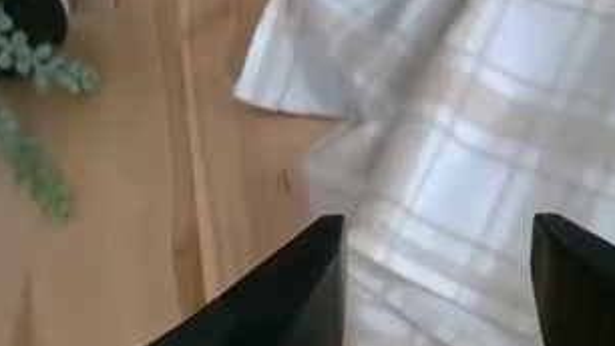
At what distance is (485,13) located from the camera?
29.6 centimetres

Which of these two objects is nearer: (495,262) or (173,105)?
(495,262)

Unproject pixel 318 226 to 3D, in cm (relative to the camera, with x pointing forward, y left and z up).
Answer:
(10.3, -0.2, -0.8)

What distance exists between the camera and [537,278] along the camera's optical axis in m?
0.100

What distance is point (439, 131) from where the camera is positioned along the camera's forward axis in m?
0.281

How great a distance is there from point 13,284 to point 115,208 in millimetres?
72

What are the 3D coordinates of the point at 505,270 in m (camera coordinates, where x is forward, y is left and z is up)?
(0.263, -0.082, -0.040)

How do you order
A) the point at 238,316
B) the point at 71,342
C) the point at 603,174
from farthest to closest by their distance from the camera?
the point at 71,342 → the point at 603,174 → the point at 238,316

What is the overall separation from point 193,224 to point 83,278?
6.9 centimetres

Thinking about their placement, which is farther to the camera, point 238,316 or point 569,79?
point 569,79

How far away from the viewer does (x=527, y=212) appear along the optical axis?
0.268m

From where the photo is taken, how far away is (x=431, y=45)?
30.7cm

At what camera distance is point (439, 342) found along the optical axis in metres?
0.268

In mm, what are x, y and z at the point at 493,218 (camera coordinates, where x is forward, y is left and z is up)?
(271, -79, -19)

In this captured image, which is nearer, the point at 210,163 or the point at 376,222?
the point at 376,222

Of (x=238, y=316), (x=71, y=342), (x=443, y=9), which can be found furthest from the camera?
(x=71, y=342)

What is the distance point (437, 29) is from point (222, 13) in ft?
0.464

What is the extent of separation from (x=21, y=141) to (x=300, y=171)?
174 millimetres

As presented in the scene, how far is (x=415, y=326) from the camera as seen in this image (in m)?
0.272

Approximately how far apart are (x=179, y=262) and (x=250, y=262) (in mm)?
40

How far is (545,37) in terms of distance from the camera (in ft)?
0.942

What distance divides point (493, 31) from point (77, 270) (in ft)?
0.830

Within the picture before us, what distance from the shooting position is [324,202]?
296 millimetres
